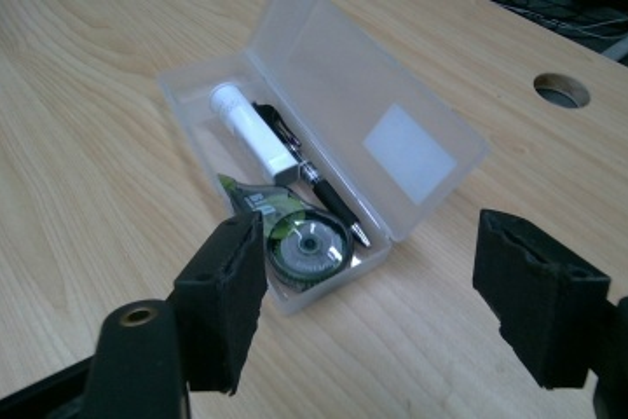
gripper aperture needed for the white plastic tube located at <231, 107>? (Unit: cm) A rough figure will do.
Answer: 2 cm
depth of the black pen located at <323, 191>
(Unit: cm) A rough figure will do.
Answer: 24 cm
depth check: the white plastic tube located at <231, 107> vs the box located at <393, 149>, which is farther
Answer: The white plastic tube
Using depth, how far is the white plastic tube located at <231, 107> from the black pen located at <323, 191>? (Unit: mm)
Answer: 93 mm
